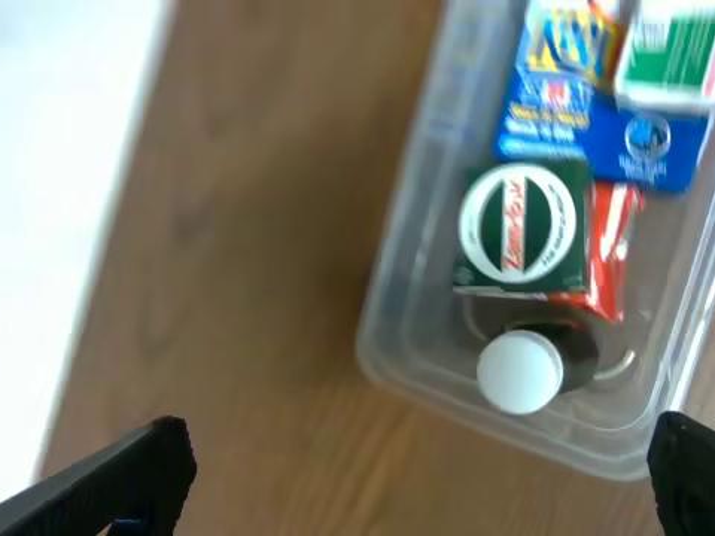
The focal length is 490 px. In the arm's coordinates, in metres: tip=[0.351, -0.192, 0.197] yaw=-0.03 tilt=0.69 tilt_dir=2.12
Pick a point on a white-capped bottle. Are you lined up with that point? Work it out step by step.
White-capped bottle: at (520, 371)
Going straight down, the gripper lands at: (508, 384)
Offset right in the picture ≈ 0.004 m
Offset up in the picture ≈ 0.005 m
Picture right, in the arm's axes = (cos(yaw), sin(yaw)) = (cos(-0.03), sin(-0.03)) = (1.000, -0.030)
Picture up, in the arm's axes = (-sin(yaw), cos(yaw)) = (0.030, 1.000)
Move = offset right × picture right + offset up × picture up = 0.004 × (1.000, -0.030) + 0.005 × (0.030, 1.000) = (0.004, 0.005) m
Goal = tip + move = (0.351, -0.192) + (0.004, 0.005) = (0.355, -0.187) m
Distance to move = √(0.004² + 0.005²) = 0.006 m
Lined up (within 0.02 m)? 0.006 < 0.02, so yes
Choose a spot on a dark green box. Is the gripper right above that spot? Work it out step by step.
Dark green box: at (526, 224)
Going straight down, the gripper lands at: (508, 384)
Offset right in the picture ≈ -0.001 m
Offset up in the picture ≈ 0.069 m
Picture right, in the arm's axes = (cos(yaw), sin(yaw)) = (cos(-0.03), sin(-0.03)) = (1.000, -0.030)
Picture up, in the arm's axes = (-sin(yaw), cos(yaw)) = (0.030, 1.000)
Move = offset right × picture right + offset up × picture up = -0.001 × (1.000, -0.030) + 0.069 × (0.030, 1.000) = (0.001, 0.069) m
Goal = tip + move = (0.351, -0.192) + (0.001, 0.069) = (0.352, -0.123) m
Distance to move = √(0.001² + 0.069²) = 0.069 m
Lined up (within 0.02 m)? 0.069 ≥ 0.02, so no
